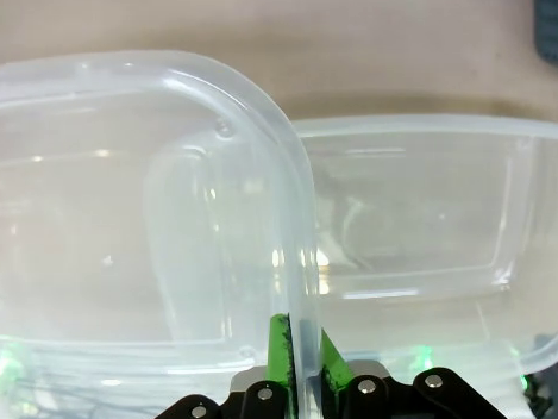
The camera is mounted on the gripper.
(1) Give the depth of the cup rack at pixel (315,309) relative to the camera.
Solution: I can't spot any cup rack.
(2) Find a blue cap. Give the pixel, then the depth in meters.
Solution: I don't see a blue cap.
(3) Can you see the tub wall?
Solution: Yes
